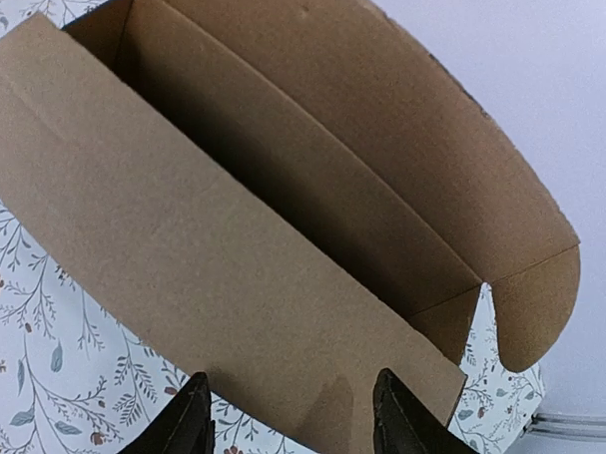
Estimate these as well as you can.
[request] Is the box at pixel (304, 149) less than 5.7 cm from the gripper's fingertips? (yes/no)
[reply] No
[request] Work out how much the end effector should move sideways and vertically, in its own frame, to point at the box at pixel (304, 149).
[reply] 0.8 cm to the right, then 4.6 cm up
